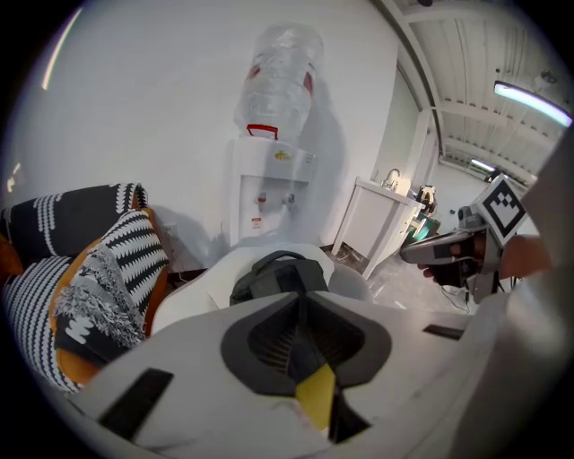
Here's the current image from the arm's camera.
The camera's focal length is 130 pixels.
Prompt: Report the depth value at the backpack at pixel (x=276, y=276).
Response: From the lens, the backpack at pixel (x=276, y=276) is about 32 cm away.

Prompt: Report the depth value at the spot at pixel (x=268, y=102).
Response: From the lens, the spot at pixel (x=268, y=102) is about 32 cm away.

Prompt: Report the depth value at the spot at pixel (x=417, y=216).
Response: From the lens, the spot at pixel (x=417, y=216) is about 132 cm away.

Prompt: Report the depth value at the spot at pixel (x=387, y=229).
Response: From the lens, the spot at pixel (x=387, y=229) is about 94 cm away.

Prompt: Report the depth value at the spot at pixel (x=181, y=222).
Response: From the lens, the spot at pixel (x=181, y=222) is about 55 cm away.

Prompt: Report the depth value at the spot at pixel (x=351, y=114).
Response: From the lens, the spot at pixel (x=351, y=114) is about 74 cm away.

